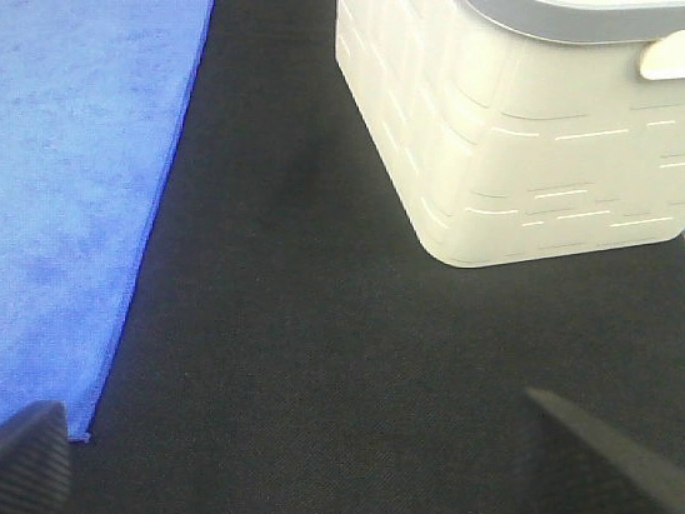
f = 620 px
1. how far to the bin near (510, 139) from the fingertips
A) 59.9 cm B) 125.6 cm C) 28.5 cm
C) 28.5 cm
